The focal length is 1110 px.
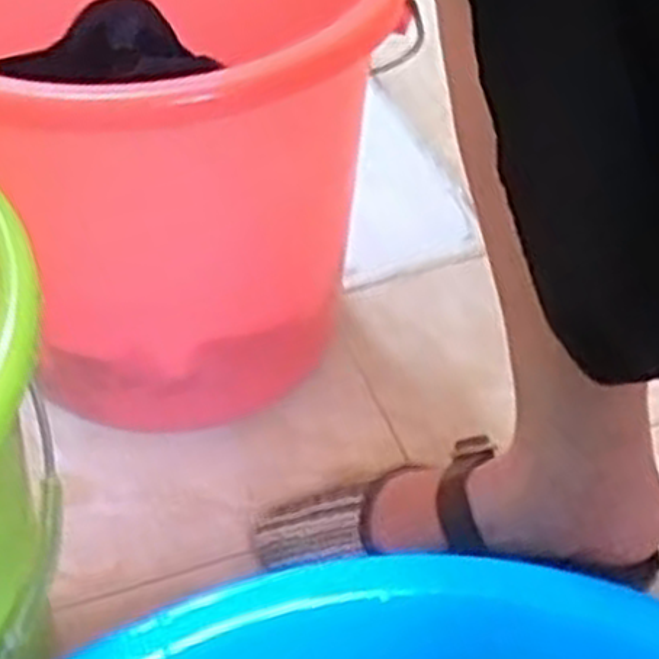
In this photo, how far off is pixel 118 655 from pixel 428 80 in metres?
0.706

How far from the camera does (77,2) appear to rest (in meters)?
0.789

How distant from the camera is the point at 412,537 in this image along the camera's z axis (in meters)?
0.678

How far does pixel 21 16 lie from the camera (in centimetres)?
76.6

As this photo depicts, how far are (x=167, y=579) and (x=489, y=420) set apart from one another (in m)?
0.259

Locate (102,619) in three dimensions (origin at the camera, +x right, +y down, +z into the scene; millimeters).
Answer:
(-141, 180, 681)

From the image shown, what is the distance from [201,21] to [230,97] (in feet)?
1.022

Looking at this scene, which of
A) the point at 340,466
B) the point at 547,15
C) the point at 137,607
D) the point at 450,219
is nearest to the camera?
the point at 547,15

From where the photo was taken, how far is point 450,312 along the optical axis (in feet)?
2.836

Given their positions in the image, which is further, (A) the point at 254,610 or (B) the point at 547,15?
(A) the point at 254,610

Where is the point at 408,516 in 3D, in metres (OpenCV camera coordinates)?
(0.049, 0.117, 0.688)

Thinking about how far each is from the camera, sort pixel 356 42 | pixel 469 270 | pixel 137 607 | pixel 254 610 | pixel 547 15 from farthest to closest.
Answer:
1. pixel 469 270
2. pixel 137 607
3. pixel 356 42
4. pixel 254 610
5. pixel 547 15

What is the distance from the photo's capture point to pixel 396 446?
0.773m

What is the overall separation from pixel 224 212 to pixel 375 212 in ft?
1.235

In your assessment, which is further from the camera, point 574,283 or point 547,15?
point 574,283

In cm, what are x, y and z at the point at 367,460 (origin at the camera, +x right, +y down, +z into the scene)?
(2.7, 9.1, 76.4)

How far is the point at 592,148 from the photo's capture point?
1.578ft

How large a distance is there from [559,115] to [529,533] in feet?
0.913

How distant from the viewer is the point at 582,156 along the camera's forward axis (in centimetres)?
48.1

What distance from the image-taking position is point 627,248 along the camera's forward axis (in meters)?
0.537

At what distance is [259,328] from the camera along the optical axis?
0.707 meters

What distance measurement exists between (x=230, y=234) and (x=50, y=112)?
0.127 m

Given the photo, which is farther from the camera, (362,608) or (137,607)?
(137,607)
